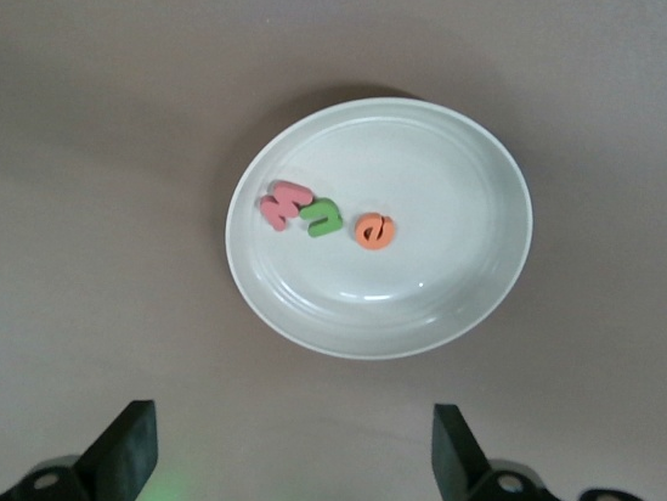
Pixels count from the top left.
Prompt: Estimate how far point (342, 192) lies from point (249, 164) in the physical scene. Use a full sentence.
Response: Point (249, 164) and point (342, 192) sit about 63 millimetres from each other.

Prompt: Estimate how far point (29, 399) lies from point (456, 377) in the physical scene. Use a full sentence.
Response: Point (456, 377) and point (29, 399) sit about 383 millimetres from each other.

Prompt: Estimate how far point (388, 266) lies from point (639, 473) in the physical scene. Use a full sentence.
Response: Point (639, 473) and point (388, 266) sit about 384 millimetres from each other.

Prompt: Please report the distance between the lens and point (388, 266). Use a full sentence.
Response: The range from the camera to point (388, 266) is 344 millimetres.

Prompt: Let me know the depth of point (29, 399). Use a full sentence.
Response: The scene depth at point (29, 399) is 423 millimetres.

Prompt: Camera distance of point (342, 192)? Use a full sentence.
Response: The distance between the camera and point (342, 192) comes out to 310 millimetres.

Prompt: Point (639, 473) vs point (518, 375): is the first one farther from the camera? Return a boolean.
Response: true

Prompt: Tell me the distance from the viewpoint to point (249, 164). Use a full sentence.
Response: Along the camera's viewing axis, point (249, 164) is 302 millimetres out.

